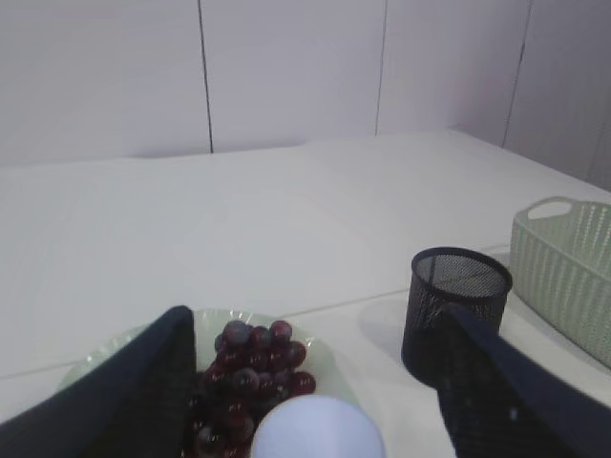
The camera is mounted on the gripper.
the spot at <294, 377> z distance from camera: 0.348 m.
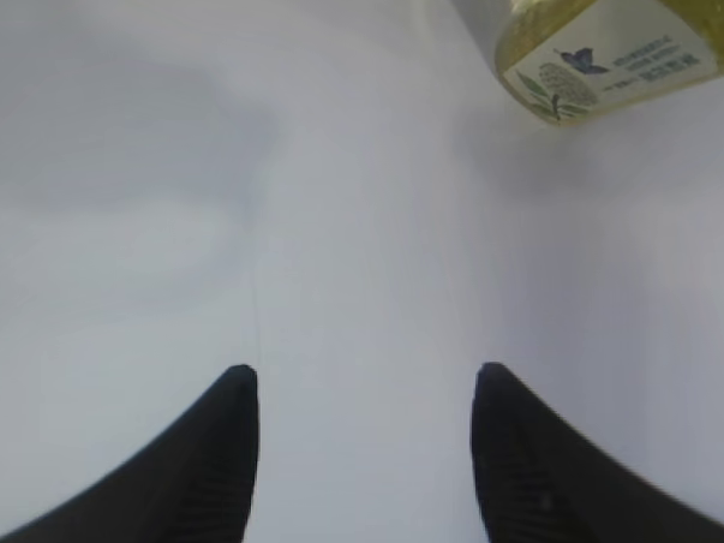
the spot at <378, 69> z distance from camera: 0.283 m.
